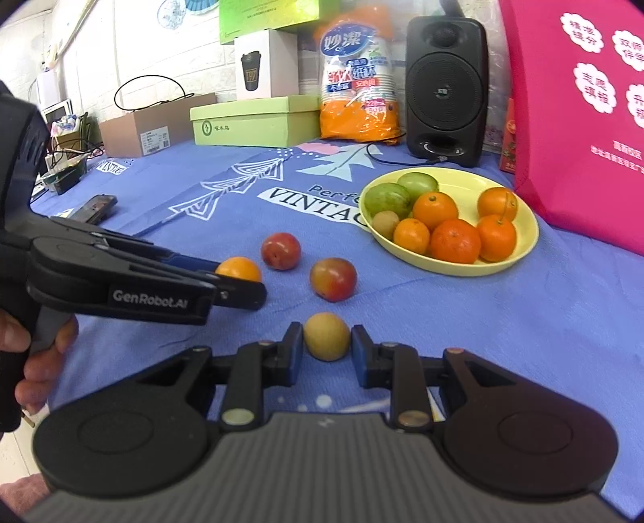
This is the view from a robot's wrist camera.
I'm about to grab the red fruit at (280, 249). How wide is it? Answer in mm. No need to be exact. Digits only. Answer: 32
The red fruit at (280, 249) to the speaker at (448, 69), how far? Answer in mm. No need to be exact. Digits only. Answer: 350
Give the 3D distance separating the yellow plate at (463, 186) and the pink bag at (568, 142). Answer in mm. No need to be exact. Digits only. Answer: 149
